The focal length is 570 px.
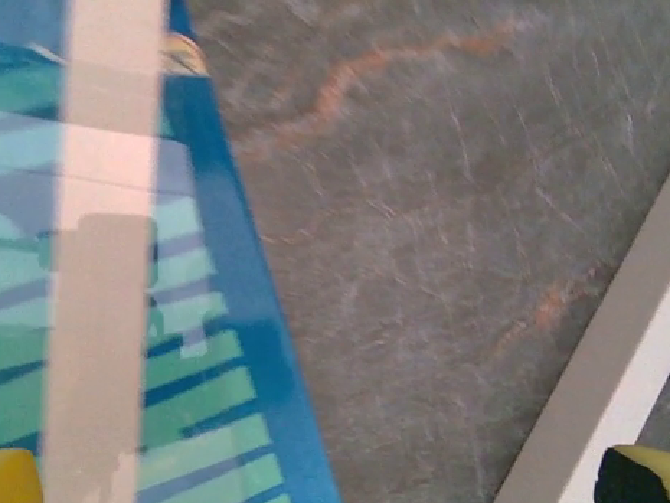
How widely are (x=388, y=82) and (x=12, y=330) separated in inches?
5.36

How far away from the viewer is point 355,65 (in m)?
0.186

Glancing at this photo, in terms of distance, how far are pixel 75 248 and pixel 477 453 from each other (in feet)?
0.495

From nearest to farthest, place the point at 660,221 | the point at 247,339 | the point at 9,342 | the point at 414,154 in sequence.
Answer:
the point at 9,342 → the point at 247,339 → the point at 414,154 → the point at 660,221

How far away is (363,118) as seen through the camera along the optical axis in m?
0.187

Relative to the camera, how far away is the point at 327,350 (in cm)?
18.1

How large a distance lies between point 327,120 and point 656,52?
148 millimetres

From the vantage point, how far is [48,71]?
14.9 centimetres

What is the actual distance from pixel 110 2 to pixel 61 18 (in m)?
0.014

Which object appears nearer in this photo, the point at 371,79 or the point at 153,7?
the point at 153,7

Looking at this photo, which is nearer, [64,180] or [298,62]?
[64,180]

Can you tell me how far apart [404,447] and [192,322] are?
0.085 meters

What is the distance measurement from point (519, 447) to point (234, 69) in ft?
0.543

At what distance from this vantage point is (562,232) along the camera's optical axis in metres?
0.218

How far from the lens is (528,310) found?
0.211 m

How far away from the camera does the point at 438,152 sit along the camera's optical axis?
197 mm

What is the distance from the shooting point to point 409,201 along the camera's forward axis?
193 millimetres

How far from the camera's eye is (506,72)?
0.208 metres

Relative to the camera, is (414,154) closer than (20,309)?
No

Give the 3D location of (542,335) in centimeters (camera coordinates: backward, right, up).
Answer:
(-21.4, 7.7, -3.1)

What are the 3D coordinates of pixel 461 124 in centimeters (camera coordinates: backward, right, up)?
(-20.1, 4.4, 4.4)

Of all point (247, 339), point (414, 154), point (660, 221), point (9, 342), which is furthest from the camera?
point (660, 221)

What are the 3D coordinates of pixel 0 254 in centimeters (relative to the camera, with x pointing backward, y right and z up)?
(-14.4, -8.8, -0.1)
